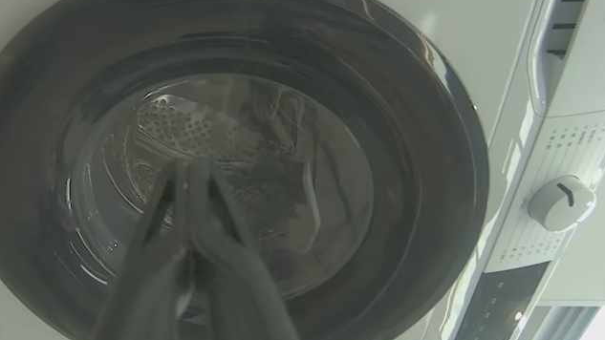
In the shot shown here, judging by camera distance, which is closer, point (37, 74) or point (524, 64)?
point (37, 74)

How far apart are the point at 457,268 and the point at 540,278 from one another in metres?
0.18

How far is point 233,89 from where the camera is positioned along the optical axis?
0.43 meters

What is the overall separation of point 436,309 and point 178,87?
15.39 inches

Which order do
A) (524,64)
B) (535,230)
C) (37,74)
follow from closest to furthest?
(37,74)
(524,64)
(535,230)

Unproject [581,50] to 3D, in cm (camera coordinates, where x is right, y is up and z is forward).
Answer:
(23.0, 10.1, 43.5)

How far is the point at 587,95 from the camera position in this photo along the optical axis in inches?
18.33

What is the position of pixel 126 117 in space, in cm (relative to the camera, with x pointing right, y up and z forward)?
(-16.8, 5.0, 43.1)

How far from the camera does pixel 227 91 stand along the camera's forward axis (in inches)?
17.10

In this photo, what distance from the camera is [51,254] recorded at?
1.436ft

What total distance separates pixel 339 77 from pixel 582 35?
0.21 metres

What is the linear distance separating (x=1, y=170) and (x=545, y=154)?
507mm

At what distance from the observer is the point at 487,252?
1.807 ft

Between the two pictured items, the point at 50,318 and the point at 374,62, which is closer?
the point at 374,62

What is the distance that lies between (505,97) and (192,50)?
10.75 inches

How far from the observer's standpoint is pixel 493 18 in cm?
39.5

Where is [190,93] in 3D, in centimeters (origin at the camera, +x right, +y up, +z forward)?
(-10.5, 7.4, 43.7)

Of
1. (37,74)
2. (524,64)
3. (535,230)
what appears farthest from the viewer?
(535,230)

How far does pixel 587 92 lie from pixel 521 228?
155 mm

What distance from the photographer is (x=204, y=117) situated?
1.505 ft

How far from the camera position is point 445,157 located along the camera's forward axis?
0.41 meters

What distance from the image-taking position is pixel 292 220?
521 millimetres
